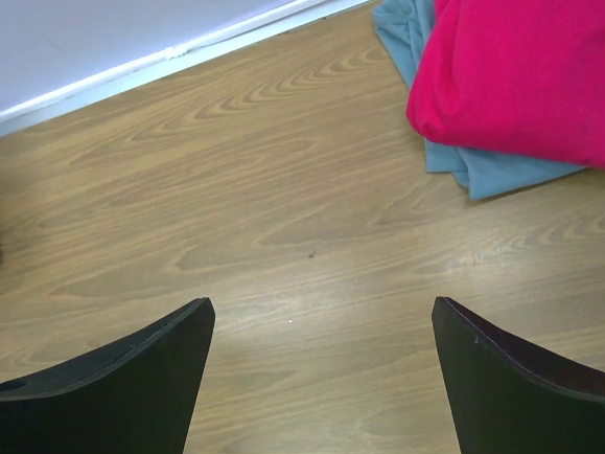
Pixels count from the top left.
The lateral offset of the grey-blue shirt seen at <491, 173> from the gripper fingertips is 148 mm to the right.
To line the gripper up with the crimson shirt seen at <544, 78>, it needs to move 169 mm to the right.
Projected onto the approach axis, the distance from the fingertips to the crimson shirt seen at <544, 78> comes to 225 mm.
